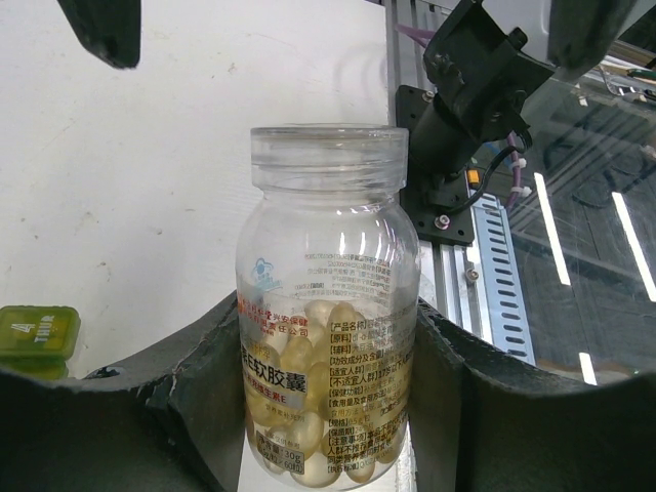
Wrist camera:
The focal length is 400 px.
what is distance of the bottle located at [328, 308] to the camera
93 mm
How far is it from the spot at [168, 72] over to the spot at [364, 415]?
378 mm
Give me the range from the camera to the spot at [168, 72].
374 mm
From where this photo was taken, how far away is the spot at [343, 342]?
94 mm
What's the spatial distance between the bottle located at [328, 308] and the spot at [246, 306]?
23 mm
